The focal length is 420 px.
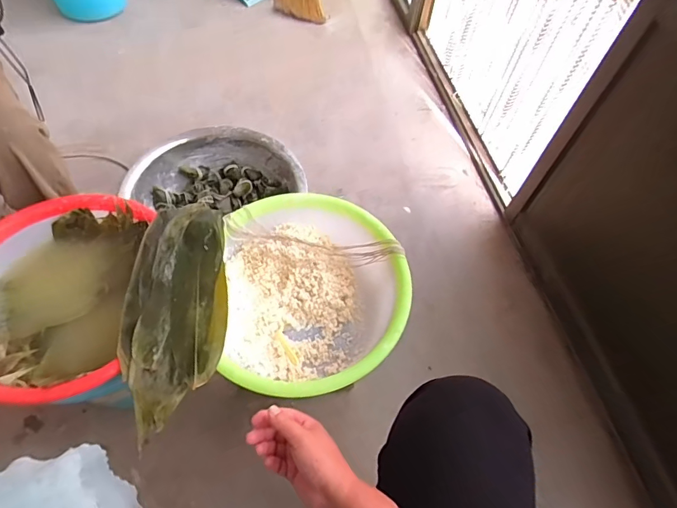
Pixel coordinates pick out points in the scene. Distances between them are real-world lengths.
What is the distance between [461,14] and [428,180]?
1.669ft

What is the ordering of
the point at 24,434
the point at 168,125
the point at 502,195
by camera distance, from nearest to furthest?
1. the point at 24,434
2. the point at 502,195
3. the point at 168,125

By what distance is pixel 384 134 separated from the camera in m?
1.30

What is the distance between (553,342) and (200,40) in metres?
1.48

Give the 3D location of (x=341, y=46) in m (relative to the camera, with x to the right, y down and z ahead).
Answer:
(0.011, -0.718, 1.457)

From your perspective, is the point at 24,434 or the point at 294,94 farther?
the point at 294,94

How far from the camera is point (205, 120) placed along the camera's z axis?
1346mm

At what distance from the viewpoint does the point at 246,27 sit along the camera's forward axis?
1.53m

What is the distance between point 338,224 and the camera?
1.09 metres

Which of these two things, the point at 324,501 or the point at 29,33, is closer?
the point at 324,501

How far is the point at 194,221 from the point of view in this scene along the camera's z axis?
2.448 feet

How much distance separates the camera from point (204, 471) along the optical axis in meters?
0.84

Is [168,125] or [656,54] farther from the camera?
[168,125]

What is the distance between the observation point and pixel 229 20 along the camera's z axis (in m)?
1.55

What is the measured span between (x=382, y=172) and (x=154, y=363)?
2.791 ft

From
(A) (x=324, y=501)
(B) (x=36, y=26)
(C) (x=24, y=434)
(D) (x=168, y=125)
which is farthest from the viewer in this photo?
(B) (x=36, y=26)

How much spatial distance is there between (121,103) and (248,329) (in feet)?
3.40

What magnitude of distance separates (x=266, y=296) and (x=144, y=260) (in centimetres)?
21.3

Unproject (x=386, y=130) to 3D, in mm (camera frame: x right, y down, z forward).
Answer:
(148, -383, 1299)

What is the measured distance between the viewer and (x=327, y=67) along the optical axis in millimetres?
1423

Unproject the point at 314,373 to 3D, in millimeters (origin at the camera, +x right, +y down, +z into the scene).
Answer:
(-41, 201, 710)

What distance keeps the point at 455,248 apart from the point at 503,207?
0.16 meters

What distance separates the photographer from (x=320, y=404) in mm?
933
